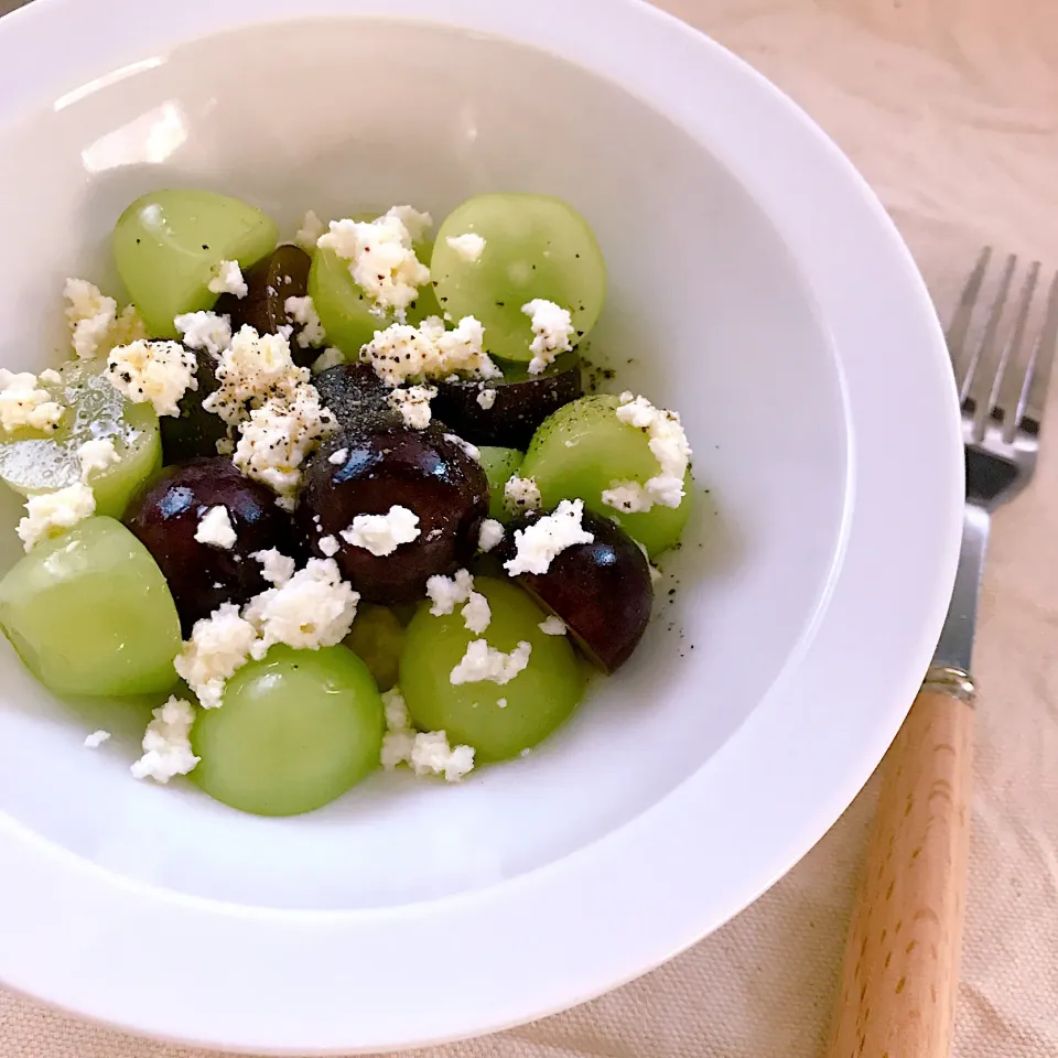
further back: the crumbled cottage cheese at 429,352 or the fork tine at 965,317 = the fork tine
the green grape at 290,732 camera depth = 204 millimeters
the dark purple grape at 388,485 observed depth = 207 millimeters
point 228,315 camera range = 237 millimeters
